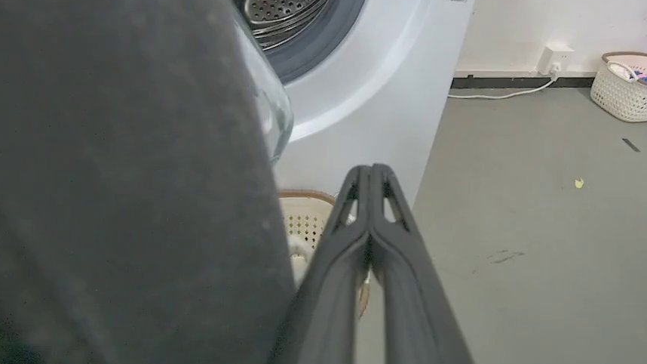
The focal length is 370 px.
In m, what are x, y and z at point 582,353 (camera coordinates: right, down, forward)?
(0.420, 0.284, 0.558)

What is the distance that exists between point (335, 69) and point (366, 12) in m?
0.08

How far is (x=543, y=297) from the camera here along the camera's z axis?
0.63 meters

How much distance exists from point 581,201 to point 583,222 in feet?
0.23

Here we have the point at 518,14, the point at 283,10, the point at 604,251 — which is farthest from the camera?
the point at 518,14

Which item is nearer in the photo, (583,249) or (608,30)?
(583,249)

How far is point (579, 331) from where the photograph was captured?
1.917 feet

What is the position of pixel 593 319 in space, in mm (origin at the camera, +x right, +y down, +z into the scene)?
(472, 246, 598)

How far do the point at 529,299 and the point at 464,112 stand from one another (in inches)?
23.53

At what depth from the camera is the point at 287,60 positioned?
1.521ft

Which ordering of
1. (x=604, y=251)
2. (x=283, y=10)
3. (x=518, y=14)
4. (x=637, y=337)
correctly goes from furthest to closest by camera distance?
(x=518, y=14), (x=604, y=251), (x=637, y=337), (x=283, y=10)

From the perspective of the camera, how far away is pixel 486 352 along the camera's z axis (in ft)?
1.85

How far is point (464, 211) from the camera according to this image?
774 millimetres

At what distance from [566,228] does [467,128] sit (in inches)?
14.93

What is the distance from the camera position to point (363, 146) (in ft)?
1.81

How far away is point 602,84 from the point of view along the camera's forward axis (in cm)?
107.3

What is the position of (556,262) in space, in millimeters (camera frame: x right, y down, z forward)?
(457, 163, 682)

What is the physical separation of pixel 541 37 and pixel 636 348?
0.90 m

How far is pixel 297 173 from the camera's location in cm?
57.1

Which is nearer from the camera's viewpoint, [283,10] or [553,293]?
[283,10]

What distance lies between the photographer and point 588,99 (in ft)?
3.74

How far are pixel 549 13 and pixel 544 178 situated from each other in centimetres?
53.7
